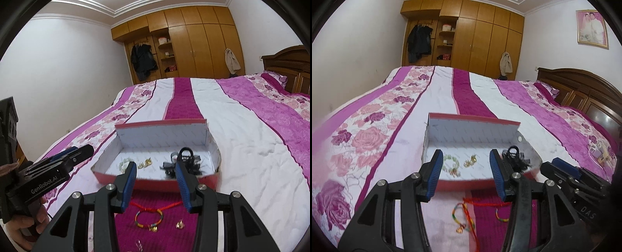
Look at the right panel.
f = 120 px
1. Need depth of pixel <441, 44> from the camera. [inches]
About 98.9 in.
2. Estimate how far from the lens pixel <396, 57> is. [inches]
About 90.3 in.
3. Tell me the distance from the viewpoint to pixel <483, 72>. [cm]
About 252.0 cm.
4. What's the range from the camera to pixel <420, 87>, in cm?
About 80.7 cm.
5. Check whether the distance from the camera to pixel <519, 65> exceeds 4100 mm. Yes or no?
No.
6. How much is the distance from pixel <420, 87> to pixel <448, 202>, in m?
About 0.809 m.
